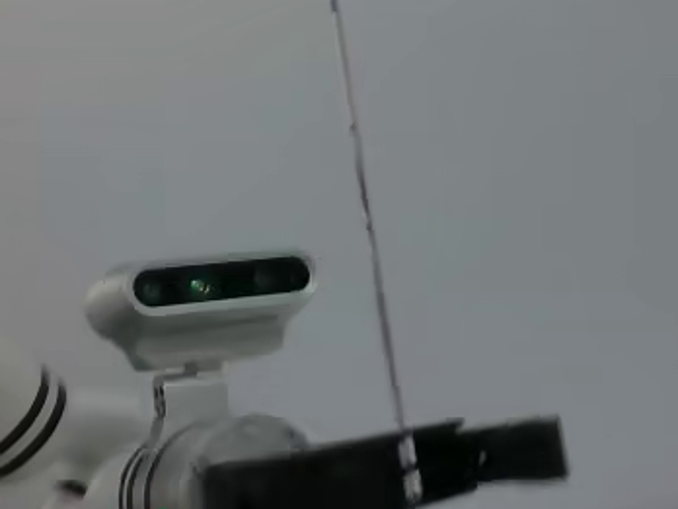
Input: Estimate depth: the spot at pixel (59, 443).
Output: approx. 0.549 m
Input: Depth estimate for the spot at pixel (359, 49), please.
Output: approx. 0.860 m
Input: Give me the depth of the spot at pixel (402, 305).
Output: approx. 0.873 m
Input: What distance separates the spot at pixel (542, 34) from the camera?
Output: approx. 0.873 m
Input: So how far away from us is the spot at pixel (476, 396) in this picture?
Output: approx. 0.883 m
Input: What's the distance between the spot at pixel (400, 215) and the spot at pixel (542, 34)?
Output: approx. 0.174 m
